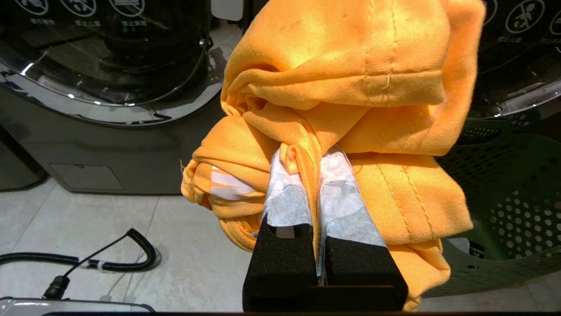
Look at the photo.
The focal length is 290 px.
What's the distance between the surface at x=546, y=15 and the surface at x=519, y=85? No need to be exact. Tell me briefly.
Estimated: 13 centimetres.

Tell me if the surface at x=478, y=208 is farther away than the surface at x=546, y=15. (yes/no)
yes

Can you see whether the surface at x=129, y=288 or the surface at x=96, y=106 is farther from the camera? Answer in a sentence.
The surface at x=129, y=288 is further away.

which one closer to camera, the surface at x=192, y=267 or the surface at x=129, y=28? Tell me briefly.
The surface at x=129, y=28, it seems.

